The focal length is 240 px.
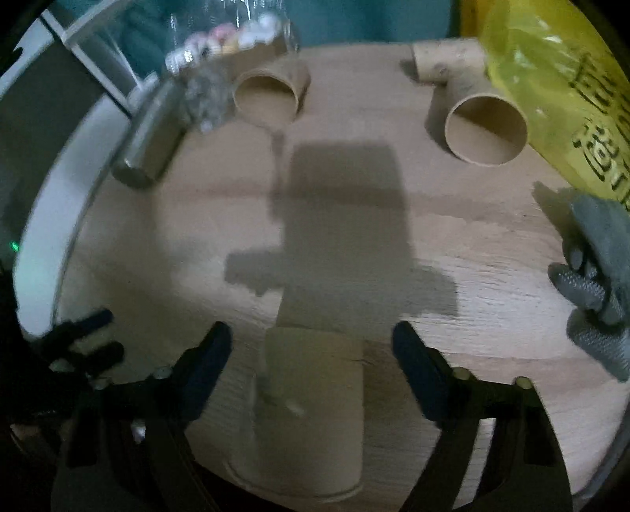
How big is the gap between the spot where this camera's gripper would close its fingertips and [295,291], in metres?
0.044

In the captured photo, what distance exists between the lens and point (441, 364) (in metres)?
0.075

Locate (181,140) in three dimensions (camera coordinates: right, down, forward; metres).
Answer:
(-0.195, -0.170, 0.288)

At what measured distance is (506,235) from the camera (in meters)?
0.140

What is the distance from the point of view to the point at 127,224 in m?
0.260

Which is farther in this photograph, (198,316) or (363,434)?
(198,316)

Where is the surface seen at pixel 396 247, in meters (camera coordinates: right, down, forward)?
(0.057, -0.007, 0.162)

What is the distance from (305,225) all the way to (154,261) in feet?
0.559

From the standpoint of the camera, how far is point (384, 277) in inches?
6.18

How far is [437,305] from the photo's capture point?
0.141 metres

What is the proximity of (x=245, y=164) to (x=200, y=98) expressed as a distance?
0.388 ft

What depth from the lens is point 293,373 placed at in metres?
0.150

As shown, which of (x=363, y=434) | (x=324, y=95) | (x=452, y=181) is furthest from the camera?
(x=324, y=95)

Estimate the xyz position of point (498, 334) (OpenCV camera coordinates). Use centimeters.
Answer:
(12.3, 5.2, 12.1)

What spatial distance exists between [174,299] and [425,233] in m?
0.219

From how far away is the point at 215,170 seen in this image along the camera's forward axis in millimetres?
239

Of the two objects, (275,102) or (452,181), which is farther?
(275,102)

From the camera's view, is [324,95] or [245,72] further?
[245,72]

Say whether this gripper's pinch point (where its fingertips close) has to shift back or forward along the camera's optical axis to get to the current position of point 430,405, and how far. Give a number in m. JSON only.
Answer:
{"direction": "back", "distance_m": 0.060}

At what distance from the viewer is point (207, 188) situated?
0.763ft

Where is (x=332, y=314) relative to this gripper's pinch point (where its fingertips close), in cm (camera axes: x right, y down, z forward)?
(1.1, 0.2, 2.8)

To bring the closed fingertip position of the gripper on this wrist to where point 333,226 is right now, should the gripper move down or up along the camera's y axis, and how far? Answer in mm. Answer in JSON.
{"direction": "up", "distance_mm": 59}

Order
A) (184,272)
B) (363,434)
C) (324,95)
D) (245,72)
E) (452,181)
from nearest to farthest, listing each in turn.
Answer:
(363,434) → (452,181) → (184,272) → (324,95) → (245,72)

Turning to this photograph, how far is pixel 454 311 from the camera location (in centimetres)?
13.6

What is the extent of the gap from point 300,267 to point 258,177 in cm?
10.3

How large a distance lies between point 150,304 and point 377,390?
22.1 centimetres

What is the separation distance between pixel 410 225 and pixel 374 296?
0.058 metres
